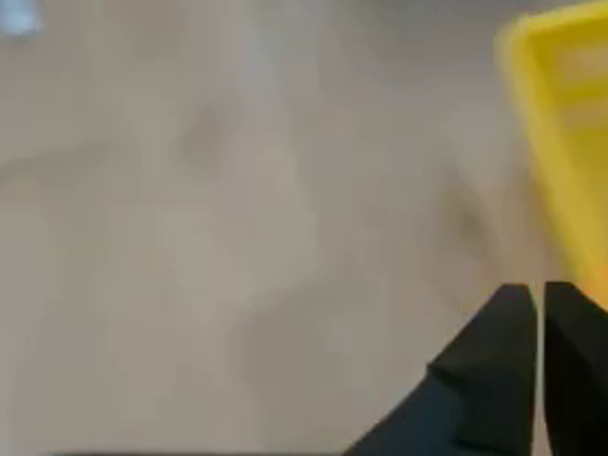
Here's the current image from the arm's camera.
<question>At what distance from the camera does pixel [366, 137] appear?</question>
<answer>Somewhere near 22.9cm.</answer>
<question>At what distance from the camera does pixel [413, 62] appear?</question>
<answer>Somewhere near 23.5cm.</answer>
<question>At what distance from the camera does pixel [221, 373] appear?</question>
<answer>Somewhere near 21.2cm.</answer>
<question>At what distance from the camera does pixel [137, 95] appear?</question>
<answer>Somewhere near 24.5cm.</answer>
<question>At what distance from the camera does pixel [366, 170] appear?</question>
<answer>Somewhere near 22.5cm.</answer>
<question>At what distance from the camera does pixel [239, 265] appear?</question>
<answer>Somewhere near 22.2cm.</answer>
